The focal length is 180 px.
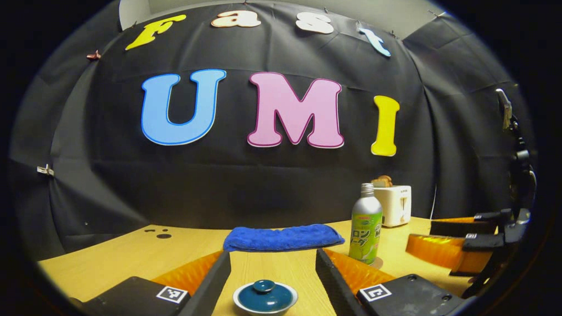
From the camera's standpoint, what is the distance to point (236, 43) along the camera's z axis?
24.30 inches

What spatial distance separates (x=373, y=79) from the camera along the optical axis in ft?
2.381

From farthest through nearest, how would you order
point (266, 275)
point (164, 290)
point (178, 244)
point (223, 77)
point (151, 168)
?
point (223, 77) → point (151, 168) → point (178, 244) → point (266, 275) → point (164, 290)

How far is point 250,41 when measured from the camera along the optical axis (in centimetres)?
63.3

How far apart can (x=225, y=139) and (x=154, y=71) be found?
0.498 metres

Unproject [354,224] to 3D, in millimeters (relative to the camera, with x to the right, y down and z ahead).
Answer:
(138, 136, 285)

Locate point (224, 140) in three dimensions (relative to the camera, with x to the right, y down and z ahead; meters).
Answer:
(-0.197, -0.073, 0.595)

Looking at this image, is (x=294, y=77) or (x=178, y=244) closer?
(x=178, y=244)

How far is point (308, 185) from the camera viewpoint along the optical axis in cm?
65.6

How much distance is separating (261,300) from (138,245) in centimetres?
45.4

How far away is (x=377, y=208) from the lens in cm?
27.3

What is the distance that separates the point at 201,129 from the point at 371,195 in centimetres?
55.9

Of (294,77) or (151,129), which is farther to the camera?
(294,77)

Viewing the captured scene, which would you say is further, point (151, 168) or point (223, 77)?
point (223, 77)

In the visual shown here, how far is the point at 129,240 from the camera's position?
0.342m

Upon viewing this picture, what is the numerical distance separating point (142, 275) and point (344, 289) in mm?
367

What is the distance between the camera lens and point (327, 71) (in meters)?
0.691

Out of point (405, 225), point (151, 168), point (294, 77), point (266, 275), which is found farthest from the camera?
point (294, 77)

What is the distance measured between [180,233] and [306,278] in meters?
0.497

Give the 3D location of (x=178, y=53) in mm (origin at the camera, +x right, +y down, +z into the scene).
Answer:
(-433, -540, 557)

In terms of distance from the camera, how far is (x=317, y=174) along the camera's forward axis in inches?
26.16

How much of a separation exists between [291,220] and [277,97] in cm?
53.1

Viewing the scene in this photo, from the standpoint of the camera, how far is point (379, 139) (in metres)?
0.698
